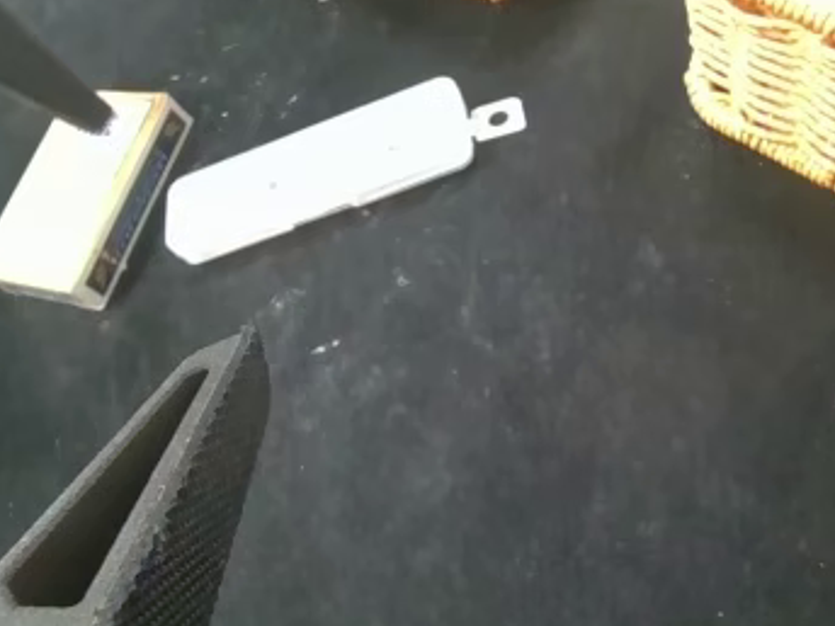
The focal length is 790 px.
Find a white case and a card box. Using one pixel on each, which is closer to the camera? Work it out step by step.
White case: at (319, 173), depth ~ 29.8 cm
Card box: at (76, 200), depth ~ 32.8 cm
Depths: 29.8 < 32.8
Closer: white case
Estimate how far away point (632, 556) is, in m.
0.218
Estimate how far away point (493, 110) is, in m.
0.295
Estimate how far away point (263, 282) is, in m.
0.300
